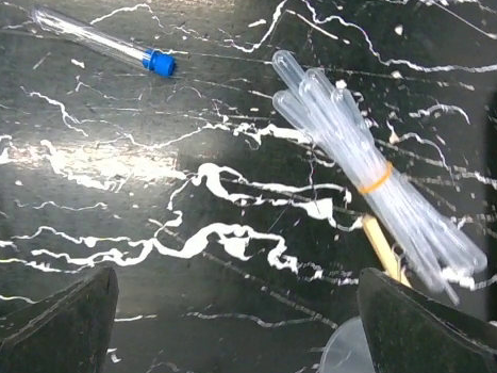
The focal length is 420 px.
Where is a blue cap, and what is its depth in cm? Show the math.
Pixel: (162, 63)
Endpoints: (149, 59), (174, 69)
Span in the image = √((174 − 149)² + (69 − 59)²) = 27 px
Physical span ≈ 1.6 cm
Depth = focal length × physical span / span in the image = 420 × 1.6 / 27 = 24.9 cm
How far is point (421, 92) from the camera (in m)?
0.267
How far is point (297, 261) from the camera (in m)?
0.286
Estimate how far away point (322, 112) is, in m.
0.232
